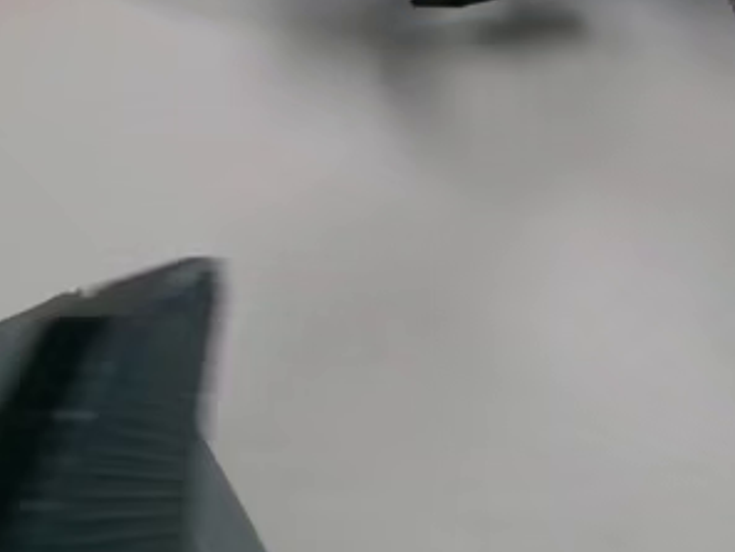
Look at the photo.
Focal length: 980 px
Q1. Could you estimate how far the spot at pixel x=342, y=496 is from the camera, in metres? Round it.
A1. 0.22

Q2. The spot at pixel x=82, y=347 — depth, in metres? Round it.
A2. 0.08

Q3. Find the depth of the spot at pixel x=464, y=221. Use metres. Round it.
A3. 0.28

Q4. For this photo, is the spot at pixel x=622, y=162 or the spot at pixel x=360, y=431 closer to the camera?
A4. spot at pixel x=360, y=431

